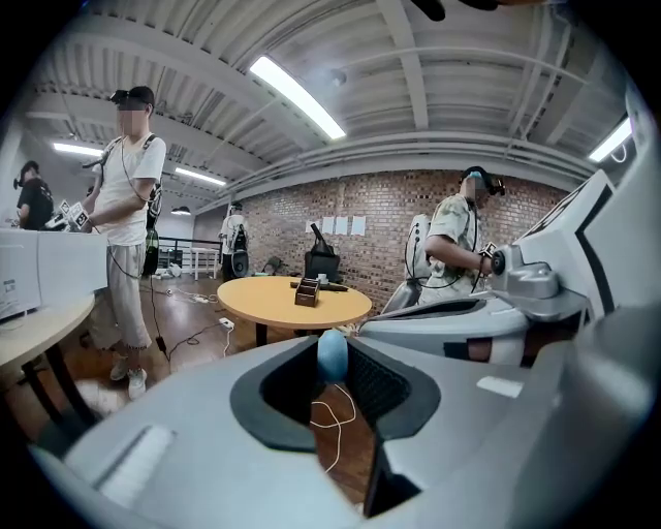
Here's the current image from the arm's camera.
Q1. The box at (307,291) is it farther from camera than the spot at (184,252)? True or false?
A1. false

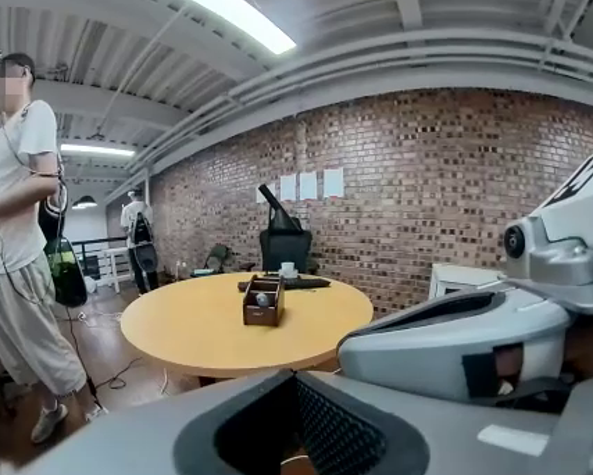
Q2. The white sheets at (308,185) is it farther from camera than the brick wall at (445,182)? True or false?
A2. true

